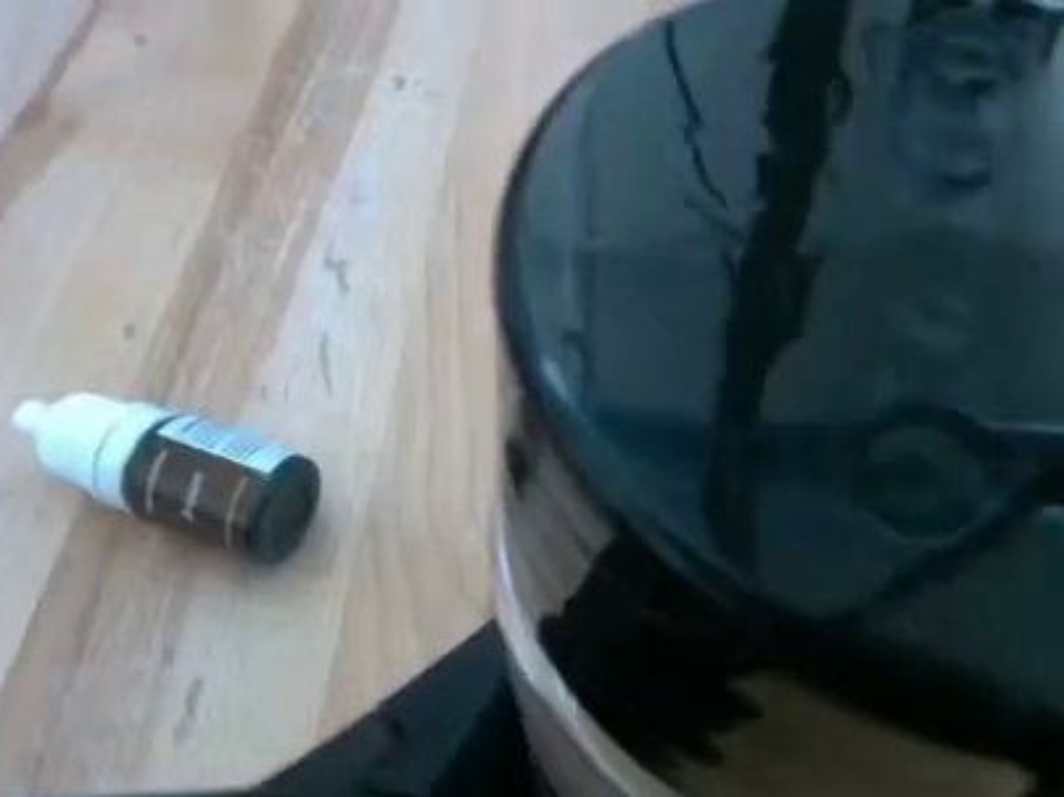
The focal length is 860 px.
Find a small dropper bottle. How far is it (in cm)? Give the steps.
Location: (170, 465)
Edge pixels: (17, 411), (310, 518)
Size in pixels = √((310 - 17)² + (518 - 411)²) = 312 px
Physical size ≈ 4.9 cm
Distance from the camera = focal length · physical size / size in pixels = 860 · 4.9 / 312 = 13.5 cm
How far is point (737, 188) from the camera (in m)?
0.071
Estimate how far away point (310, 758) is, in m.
0.067
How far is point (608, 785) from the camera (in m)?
0.078
